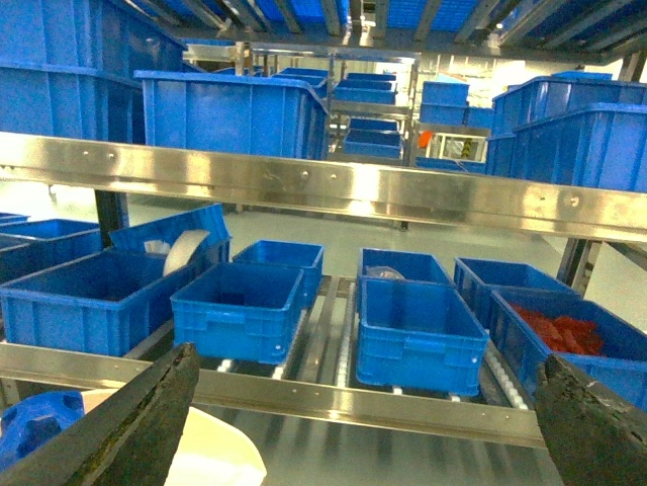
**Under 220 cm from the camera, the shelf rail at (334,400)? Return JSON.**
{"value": true}

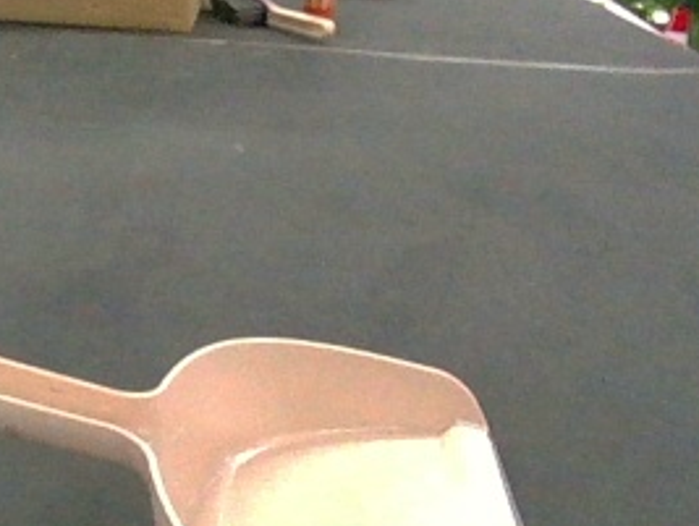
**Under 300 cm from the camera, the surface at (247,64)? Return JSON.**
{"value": true}

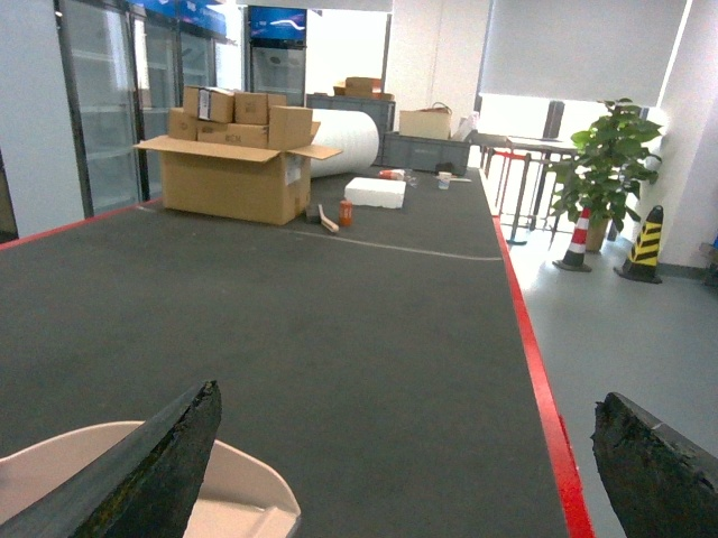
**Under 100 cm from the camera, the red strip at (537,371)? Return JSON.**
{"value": true}

